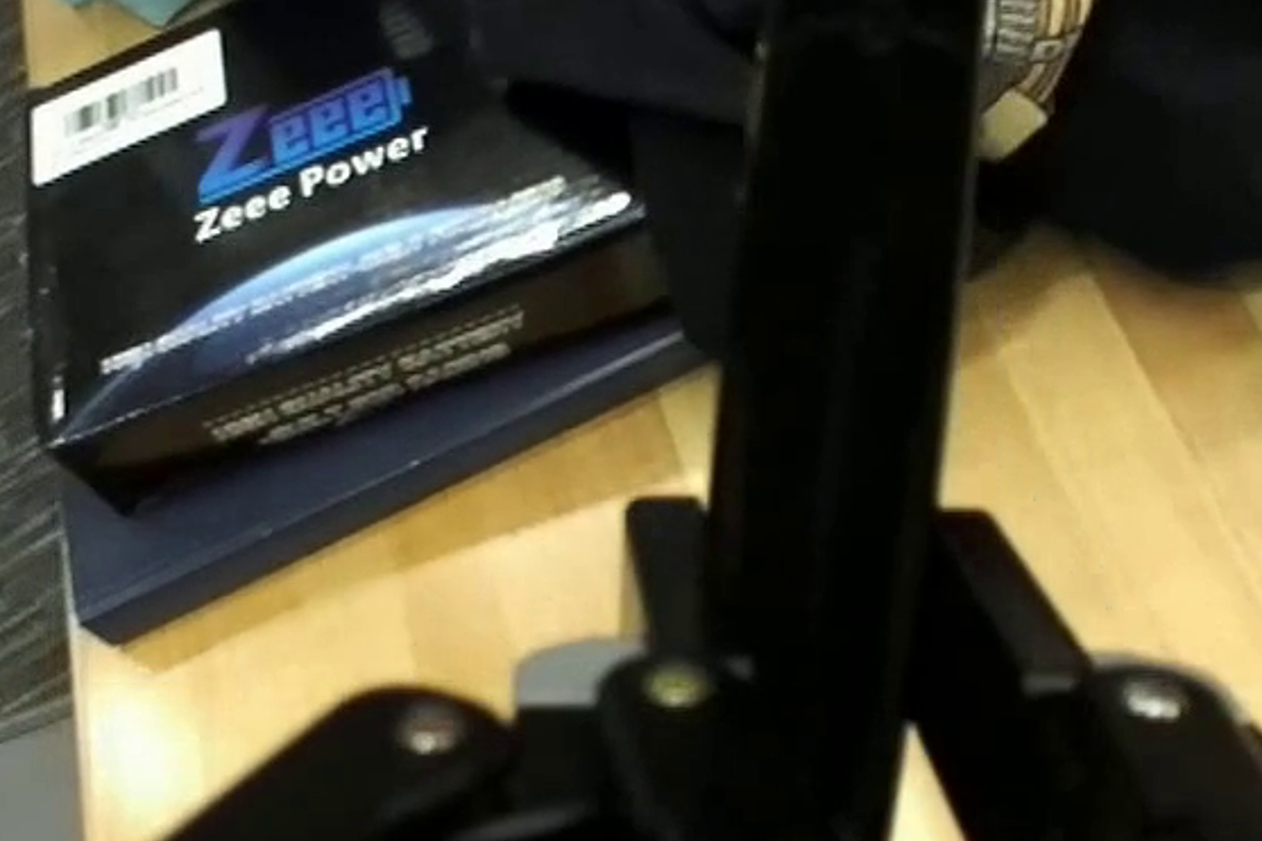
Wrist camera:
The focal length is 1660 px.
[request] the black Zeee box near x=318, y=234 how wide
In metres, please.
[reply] Roughly 0.146 m.
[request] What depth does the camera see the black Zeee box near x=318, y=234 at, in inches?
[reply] Roughly 16.8 in.
